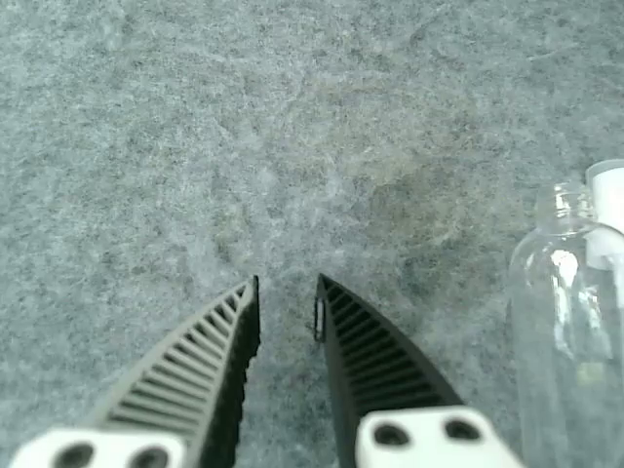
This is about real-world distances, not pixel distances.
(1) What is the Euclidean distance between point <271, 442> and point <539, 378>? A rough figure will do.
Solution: 9 cm.
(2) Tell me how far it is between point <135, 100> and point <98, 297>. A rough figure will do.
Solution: 8 cm.
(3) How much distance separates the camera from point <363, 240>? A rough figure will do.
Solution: 16 cm.
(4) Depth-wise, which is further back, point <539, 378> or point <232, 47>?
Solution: Point <232, 47>.
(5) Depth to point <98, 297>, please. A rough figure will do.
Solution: 15 cm.
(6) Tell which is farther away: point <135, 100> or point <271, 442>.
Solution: Point <135, 100>.
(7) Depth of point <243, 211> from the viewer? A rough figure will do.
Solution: 16 cm.
